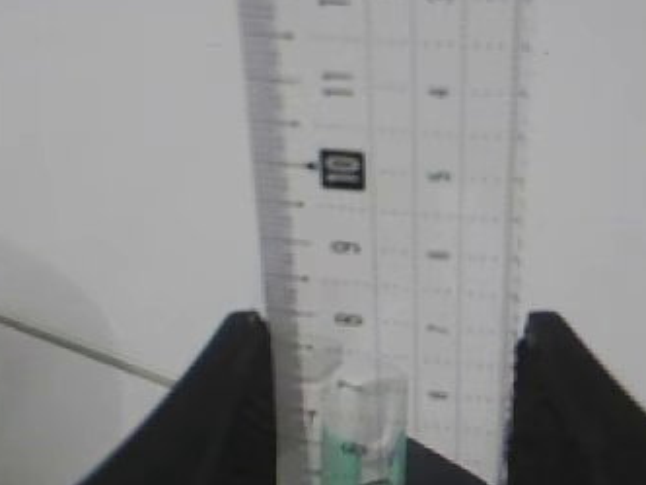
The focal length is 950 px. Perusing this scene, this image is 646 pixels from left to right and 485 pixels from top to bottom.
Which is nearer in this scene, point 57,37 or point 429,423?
point 429,423

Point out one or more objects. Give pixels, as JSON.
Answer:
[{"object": "clear ruler", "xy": [382, 98]}]

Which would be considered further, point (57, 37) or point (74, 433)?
point (57, 37)

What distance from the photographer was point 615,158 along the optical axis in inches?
17.39

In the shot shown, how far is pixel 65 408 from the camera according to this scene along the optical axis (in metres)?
0.330

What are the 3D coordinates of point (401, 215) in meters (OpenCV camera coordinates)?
(0.009, -0.003, 0.105)

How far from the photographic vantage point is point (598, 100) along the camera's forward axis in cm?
48.0

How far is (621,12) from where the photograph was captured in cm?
55.8

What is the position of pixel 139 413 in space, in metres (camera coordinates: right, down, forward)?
(-0.060, 0.055, 0.329)

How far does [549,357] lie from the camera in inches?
4.07

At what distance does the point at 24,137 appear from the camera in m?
0.448

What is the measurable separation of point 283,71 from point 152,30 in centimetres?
44.9

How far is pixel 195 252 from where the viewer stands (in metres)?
0.389

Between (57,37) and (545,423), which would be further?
(57,37)

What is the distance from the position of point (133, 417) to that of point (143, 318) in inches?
1.76

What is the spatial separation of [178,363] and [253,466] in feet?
0.808

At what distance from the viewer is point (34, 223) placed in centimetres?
40.1

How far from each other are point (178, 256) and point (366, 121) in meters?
0.294
